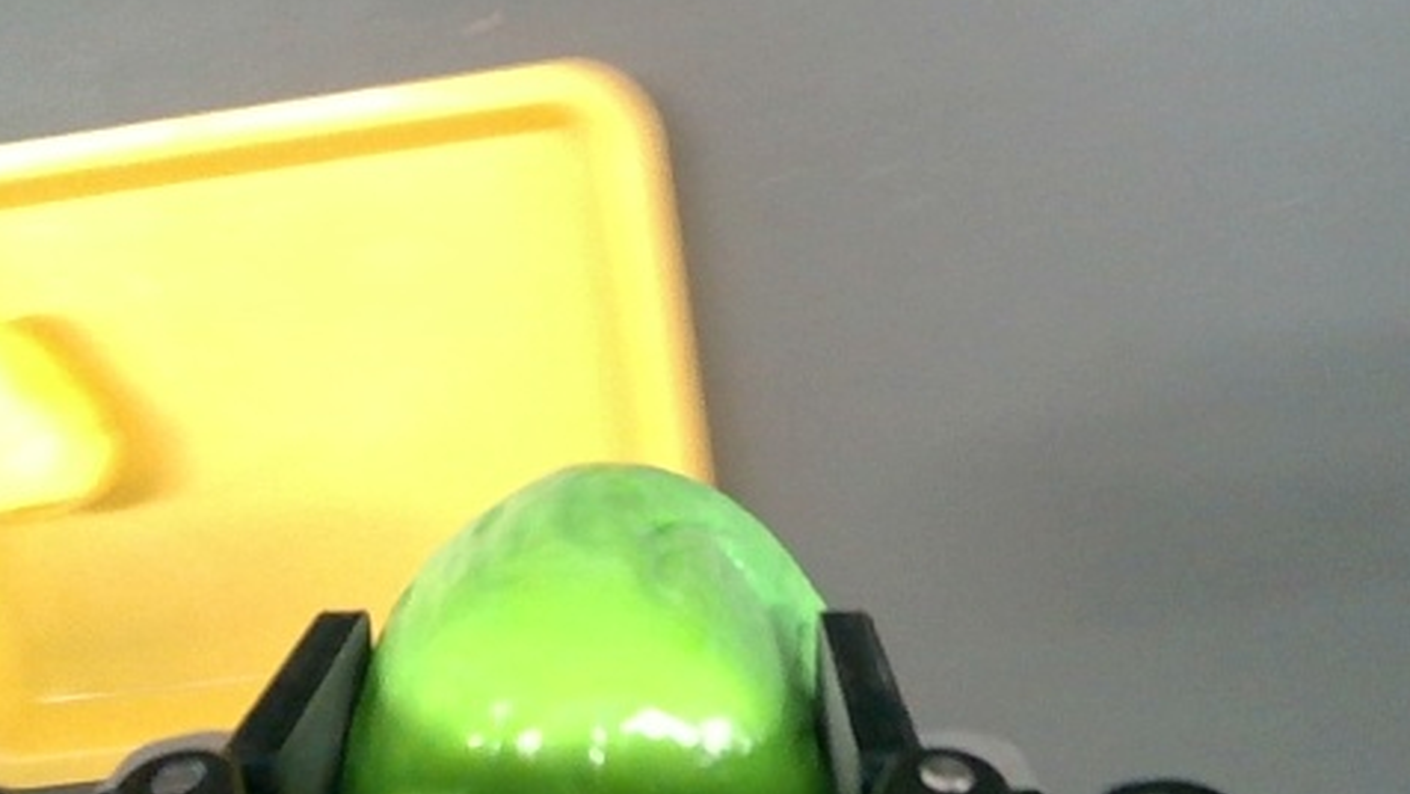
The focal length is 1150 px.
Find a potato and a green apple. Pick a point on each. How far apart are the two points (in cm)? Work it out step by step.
Potato: pixel (7, 416), depth ≈ 42.3 cm
Green apple: pixel (585, 700), depth ≈ 12.7 cm
Difference in the image plane ≈ 23.0 cm
Depth difference = 42.3 - 12.7 = 29.6 cm
Distance = sqrt(difference in the image plane^2 + depth difference^2) = sqrt(23.0^2 + 29.6^2) = 37.5 cm
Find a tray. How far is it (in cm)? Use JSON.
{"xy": [457, 306], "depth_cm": 47.0}
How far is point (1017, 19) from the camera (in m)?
0.454
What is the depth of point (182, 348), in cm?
47.5
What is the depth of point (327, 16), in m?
0.460
